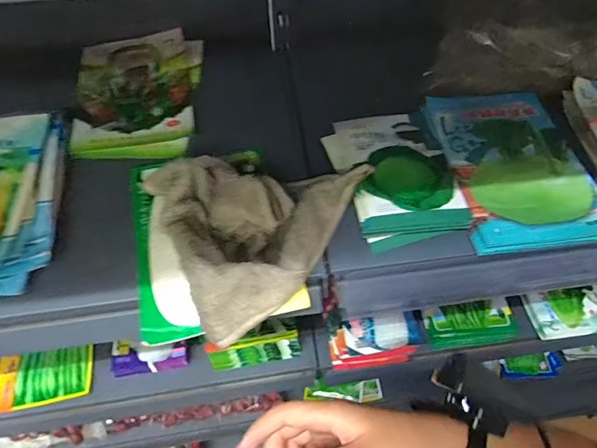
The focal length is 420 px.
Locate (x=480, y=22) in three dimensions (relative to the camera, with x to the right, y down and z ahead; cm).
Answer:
(20.6, -22.7, 46.3)

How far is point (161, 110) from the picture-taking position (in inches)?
18.02

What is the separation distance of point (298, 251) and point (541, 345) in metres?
0.520

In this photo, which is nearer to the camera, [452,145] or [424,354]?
[452,145]

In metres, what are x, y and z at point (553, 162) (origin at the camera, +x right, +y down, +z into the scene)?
(0.255, -0.061, 0.404)

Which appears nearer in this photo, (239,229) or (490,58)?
(239,229)

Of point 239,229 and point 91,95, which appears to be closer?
point 239,229

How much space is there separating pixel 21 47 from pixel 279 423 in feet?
1.734

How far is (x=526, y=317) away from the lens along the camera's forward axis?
652 millimetres

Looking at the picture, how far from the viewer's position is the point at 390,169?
383 mm

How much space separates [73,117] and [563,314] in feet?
2.414

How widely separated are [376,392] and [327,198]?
0.712 meters

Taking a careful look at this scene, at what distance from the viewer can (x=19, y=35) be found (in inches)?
20.42

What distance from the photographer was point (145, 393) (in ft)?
2.044

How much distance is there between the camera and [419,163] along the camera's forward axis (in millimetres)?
395

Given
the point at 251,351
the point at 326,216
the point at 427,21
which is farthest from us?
the point at 251,351

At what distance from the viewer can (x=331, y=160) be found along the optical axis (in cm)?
41.8

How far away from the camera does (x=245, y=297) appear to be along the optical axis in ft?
1.024

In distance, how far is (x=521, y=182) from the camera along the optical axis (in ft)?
1.260

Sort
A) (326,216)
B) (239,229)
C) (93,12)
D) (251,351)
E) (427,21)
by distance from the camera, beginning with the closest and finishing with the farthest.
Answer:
(239,229)
(326,216)
(427,21)
(93,12)
(251,351)

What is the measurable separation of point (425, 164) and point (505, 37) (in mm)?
193

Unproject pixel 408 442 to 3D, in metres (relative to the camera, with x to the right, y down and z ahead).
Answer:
(0.081, 0.160, 0.299)

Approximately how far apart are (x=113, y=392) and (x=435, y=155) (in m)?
0.550
